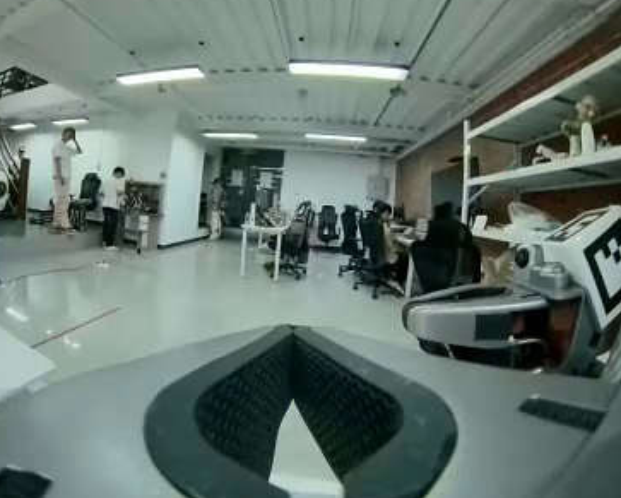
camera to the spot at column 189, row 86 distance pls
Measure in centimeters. 303.3 cm
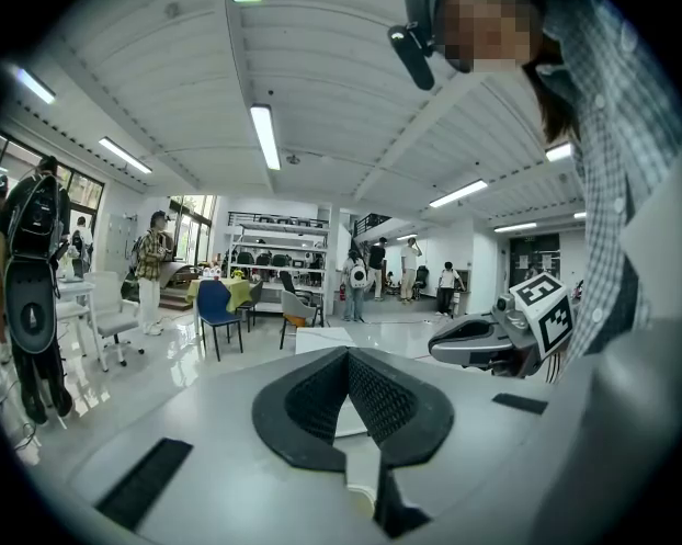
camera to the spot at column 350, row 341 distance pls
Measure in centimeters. 142.4 cm
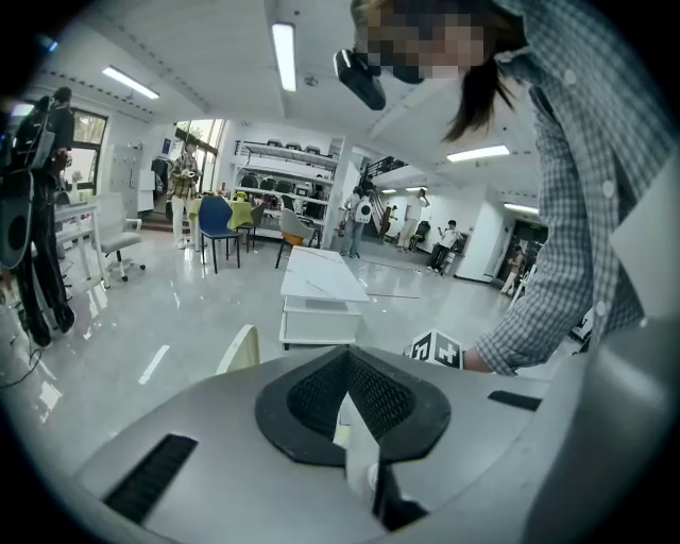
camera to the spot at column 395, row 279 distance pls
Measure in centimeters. 277.5 cm
